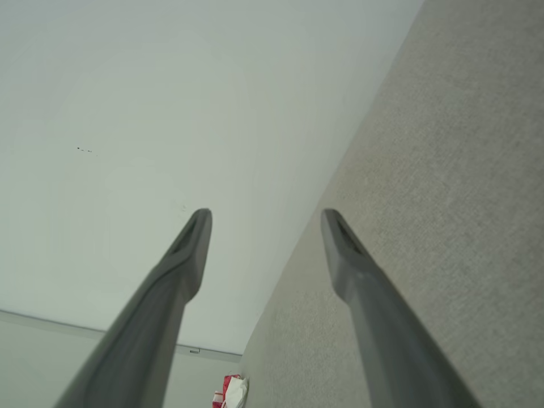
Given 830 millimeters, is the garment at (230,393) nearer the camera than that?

yes

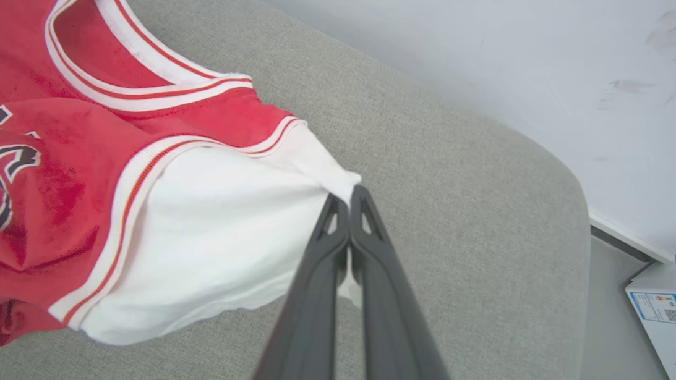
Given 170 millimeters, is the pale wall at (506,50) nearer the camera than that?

no

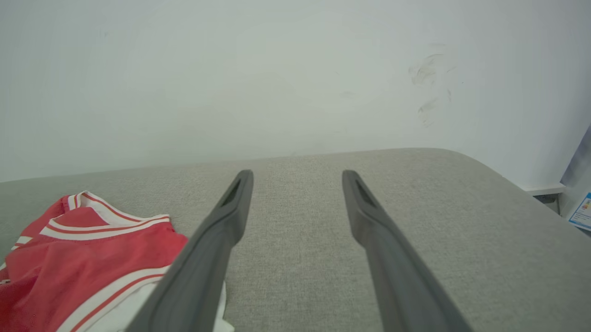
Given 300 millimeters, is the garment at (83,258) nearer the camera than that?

yes

